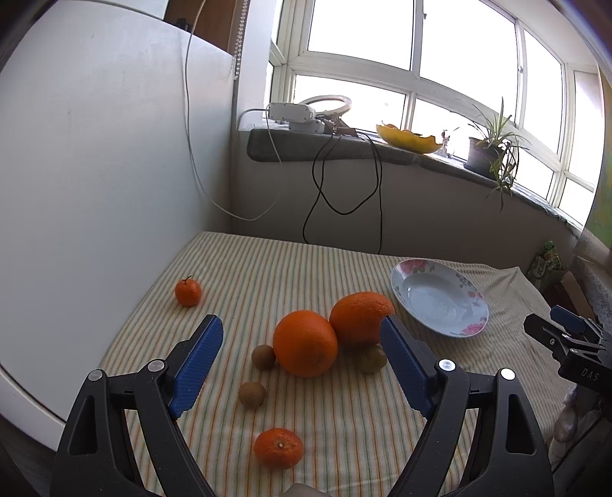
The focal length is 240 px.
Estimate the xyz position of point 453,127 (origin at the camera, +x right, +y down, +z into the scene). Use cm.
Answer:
(92.4, -76.6, 105.4)

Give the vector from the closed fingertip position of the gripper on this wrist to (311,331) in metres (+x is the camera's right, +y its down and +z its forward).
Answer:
(0.009, 0.035, 0.073)

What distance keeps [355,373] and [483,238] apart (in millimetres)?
686

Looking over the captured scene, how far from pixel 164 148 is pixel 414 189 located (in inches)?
22.47

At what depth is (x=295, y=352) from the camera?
196mm

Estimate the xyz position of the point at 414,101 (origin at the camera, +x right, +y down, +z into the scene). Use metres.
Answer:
(0.643, -0.866, 1.015)

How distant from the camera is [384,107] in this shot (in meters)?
1.085

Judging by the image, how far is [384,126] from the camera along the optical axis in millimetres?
569

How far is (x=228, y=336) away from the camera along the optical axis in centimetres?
25.3

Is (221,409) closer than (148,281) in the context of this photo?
Yes

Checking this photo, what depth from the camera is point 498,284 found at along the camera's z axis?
0.389m

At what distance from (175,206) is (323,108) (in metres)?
0.819

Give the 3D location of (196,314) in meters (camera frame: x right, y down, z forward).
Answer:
(-0.134, 0.077, 0.274)

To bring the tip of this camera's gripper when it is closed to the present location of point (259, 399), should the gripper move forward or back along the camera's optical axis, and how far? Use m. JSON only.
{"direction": "forward", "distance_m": 0.050}

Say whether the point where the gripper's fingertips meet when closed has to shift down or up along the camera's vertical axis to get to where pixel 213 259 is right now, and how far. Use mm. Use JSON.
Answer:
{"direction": "up", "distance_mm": 26}

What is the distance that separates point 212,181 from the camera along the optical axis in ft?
1.558

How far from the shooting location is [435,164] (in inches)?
20.24

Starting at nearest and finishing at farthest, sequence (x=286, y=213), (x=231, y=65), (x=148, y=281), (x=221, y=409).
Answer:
(x=221, y=409) → (x=148, y=281) → (x=231, y=65) → (x=286, y=213)

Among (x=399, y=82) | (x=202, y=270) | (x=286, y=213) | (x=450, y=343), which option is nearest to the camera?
(x=450, y=343)

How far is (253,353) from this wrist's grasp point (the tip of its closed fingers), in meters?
0.124

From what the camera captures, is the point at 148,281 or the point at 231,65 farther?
the point at 231,65

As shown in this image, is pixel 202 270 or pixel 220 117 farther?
pixel 220 117

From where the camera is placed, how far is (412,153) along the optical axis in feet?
1.685

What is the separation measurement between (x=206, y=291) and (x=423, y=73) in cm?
150.6

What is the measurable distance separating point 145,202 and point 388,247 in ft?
1.990

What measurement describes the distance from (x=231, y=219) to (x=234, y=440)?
0.569 meters

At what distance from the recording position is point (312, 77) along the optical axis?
102.4cm
